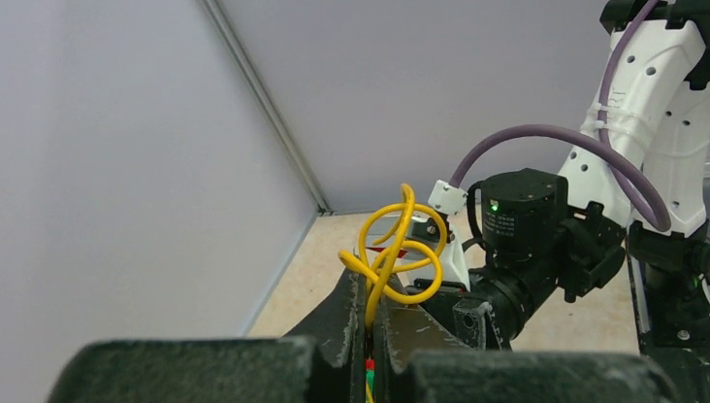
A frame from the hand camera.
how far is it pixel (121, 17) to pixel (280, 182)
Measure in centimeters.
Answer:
47.7 cm
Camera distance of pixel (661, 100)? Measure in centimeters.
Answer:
36.2 cm
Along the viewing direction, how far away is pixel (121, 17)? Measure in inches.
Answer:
29.2 in
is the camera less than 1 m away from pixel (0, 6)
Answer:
yep
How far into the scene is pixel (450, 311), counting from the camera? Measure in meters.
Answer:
0.277 m
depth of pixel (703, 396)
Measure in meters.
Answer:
0.479 m
